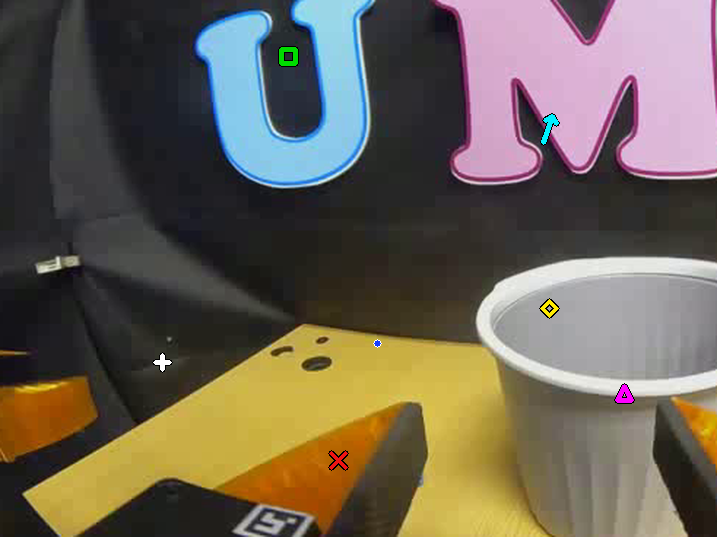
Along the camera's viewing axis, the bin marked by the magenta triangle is 185 mm out.
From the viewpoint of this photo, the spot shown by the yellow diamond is 357 mm away.
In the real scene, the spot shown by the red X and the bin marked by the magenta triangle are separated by 143 mm, point to point.
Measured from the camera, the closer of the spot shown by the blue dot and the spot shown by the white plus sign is the spot shown by the blue dot.
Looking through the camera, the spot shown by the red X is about 119 mm away.
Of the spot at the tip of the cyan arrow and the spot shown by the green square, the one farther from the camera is the spot shown by the green square.
